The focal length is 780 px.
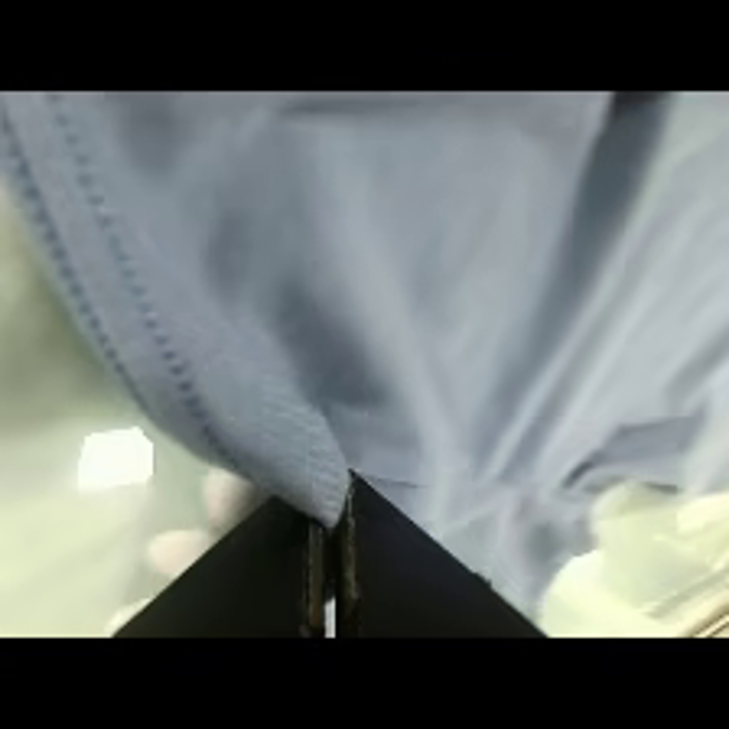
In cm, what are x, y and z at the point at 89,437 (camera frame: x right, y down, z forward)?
(-4.9, 1.2, 15.3)

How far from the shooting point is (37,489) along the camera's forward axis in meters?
0.152

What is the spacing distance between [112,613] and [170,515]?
28mm

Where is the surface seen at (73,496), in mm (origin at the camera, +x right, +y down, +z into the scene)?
(-54, 24, 158)

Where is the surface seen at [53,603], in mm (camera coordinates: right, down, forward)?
(-62, 49, 169)

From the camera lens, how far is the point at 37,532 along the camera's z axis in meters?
0.157

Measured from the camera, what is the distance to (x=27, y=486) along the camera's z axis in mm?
151

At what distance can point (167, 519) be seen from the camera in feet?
0.581

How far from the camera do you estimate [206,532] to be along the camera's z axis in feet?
0.613

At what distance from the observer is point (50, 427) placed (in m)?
0.147

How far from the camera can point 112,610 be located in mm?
180

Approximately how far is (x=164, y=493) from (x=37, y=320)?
0.175ft

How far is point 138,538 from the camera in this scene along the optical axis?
0.175 metres

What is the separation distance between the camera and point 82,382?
14.6cm

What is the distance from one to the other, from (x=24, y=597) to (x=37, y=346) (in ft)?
0.194
